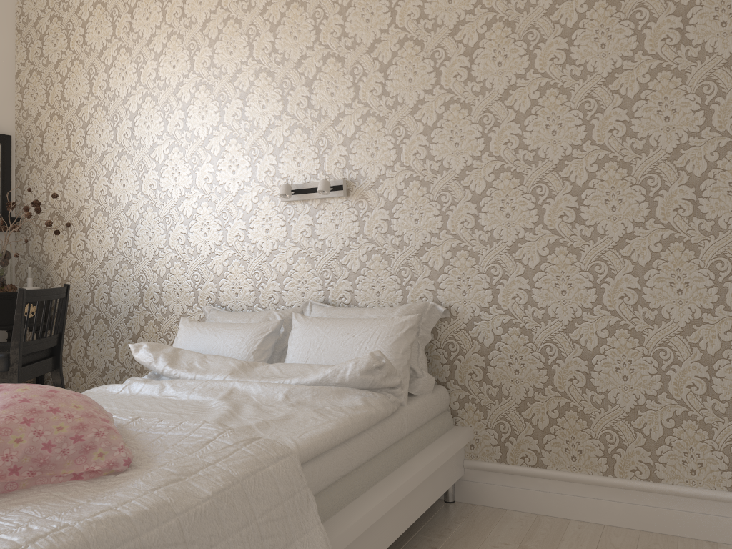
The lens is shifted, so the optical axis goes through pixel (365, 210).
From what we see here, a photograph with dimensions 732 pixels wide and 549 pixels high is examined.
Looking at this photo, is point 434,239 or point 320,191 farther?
point 320,191

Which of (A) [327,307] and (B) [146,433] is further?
(A) [327,307]

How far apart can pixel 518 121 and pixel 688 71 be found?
1.90 ft

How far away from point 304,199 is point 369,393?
1039mm

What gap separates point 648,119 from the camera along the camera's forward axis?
7.04 feet

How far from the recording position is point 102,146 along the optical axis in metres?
3.43

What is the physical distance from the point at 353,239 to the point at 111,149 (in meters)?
1.57

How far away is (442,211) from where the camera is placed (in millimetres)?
2482

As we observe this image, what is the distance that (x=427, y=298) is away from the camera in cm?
250

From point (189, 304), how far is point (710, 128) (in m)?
2.35

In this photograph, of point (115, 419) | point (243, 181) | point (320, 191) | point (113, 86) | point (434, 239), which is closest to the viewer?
point (115, 419)

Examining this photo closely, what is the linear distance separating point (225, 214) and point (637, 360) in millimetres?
1872

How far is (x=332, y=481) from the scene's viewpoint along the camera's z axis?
167 cm

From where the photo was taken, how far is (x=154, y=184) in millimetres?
3227

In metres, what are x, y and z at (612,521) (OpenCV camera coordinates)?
(0.83, 1.05, 2.13)

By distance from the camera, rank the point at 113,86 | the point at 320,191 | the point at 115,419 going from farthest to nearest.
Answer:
the point at 113,86
the point at 320,191
the point at 115,419

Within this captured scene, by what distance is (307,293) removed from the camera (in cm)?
276

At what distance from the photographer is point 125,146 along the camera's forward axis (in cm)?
334

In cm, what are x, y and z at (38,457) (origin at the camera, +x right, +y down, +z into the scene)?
(-66, 49, 126)

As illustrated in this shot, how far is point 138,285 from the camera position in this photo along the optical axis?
10.7 ft

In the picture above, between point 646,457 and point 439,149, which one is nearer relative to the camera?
point 646,457

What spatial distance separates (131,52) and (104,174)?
67cm

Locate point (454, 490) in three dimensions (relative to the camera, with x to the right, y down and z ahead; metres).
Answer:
(0.34, 1.06, 2.39)
